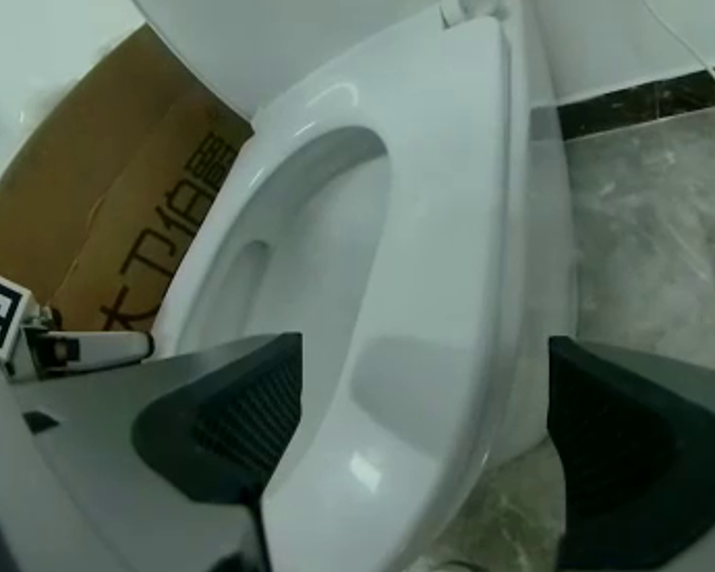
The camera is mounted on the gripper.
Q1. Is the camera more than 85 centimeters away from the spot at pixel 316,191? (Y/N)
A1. N.

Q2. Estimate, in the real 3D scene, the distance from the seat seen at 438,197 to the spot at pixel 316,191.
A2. 24.2 centimeters.

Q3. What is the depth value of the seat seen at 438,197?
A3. 14.1 centimeters.

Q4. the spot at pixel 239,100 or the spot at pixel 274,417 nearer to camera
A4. The spot at pixel 274,417.

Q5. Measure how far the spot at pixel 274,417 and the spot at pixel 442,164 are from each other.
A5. 12.8 centimeters.

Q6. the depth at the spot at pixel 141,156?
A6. 38.4 centimeters.

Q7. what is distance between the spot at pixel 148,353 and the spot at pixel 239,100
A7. 31.1 centimeters.

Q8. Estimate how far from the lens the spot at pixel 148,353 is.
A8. 31.4 centimeters.

